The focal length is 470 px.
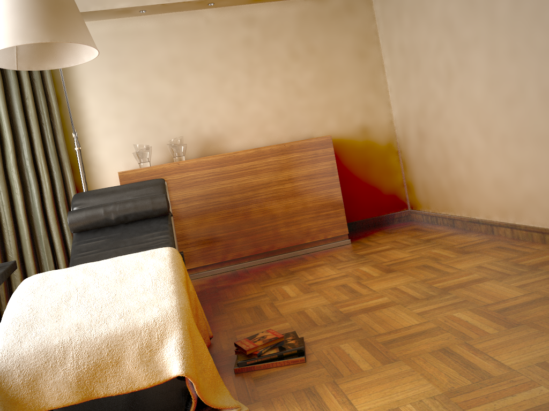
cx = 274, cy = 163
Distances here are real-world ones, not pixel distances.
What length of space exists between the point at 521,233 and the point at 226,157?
6.90 feet

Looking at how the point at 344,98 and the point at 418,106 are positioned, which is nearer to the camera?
the point at 418,106

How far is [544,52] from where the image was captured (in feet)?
8.54

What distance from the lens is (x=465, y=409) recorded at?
1.34m

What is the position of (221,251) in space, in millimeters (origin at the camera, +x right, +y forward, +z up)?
(-407, 3613, -679)

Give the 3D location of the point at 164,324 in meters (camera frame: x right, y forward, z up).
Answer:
(-0.35, 1.50, -0.51)

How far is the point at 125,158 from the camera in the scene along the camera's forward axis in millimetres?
3909

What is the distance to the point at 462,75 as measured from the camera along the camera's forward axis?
3323 mm

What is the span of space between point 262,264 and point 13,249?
1.75 metres

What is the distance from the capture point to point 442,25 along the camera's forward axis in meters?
3.46

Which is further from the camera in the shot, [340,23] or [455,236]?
[340,23]

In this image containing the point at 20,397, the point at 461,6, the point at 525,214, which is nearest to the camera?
the point at 20,397

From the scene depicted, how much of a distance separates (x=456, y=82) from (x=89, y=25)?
9.56 ft

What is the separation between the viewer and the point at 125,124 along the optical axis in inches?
154

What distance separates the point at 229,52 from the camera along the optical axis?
411 centimetres

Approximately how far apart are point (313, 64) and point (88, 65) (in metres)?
1.91

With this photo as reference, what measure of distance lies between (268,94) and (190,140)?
0.80 meters

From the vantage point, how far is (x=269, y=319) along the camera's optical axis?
7.80 feet

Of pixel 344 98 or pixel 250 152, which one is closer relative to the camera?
pixel 250 152

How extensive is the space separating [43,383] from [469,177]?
300cm

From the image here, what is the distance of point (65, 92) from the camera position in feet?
9.91

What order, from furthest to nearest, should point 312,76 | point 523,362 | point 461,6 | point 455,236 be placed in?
point 312,76, point 455,236, point 461,6, point 523,362

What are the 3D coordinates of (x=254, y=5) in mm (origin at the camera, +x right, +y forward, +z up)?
(-177, 4172, 1393)
